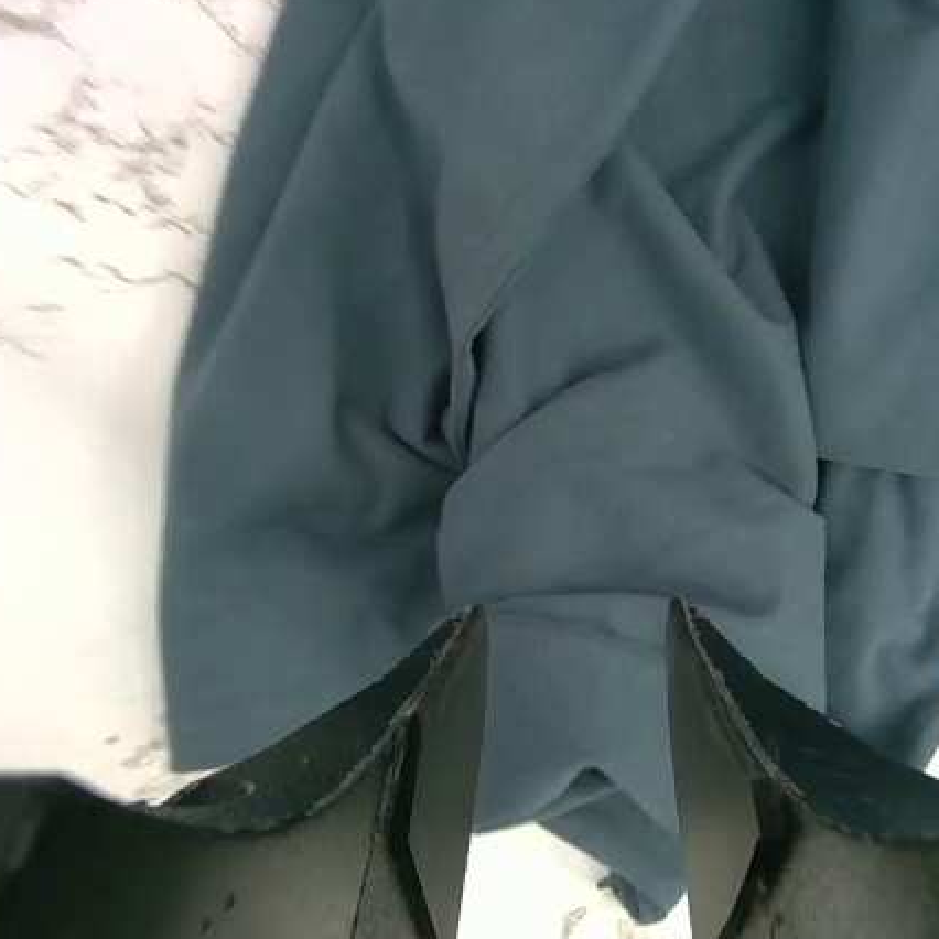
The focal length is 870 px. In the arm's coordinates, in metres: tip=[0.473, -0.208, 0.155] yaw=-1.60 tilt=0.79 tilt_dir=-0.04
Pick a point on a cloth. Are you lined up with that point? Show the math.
Cloth: pixel (829, 316)
Where the gripper would land, going straight down: (571, 570)
Gap right in the image ≈ 0.073 m
Gap up in the image ≈ 0.067 m
Image right, in the arm's axes = (cos(yaw), sin(yaw)) = (cos(-1.60), sin(-1.60)) = (-0.029, -1.000)
Image up, in the arm's axes = (-sin(yaw), cos(yaw)) = (1.000, -0.029)
Move = gap right * image right + gap up * image up = 0.073 * (-0.029, -1.000) + 0.067 * (1.000, -0.029) = (0.065, -0.075) m
Goal = tip + move = (0.473, -0.208) + (0.065, -0.075) = (0.538, -0.283) m
Distance to move = sqrt(0.065^2 + (-0.075)^2) = 0.099 m
Lined up (within 0.02 m)? 0.099 >= 0.02, so no
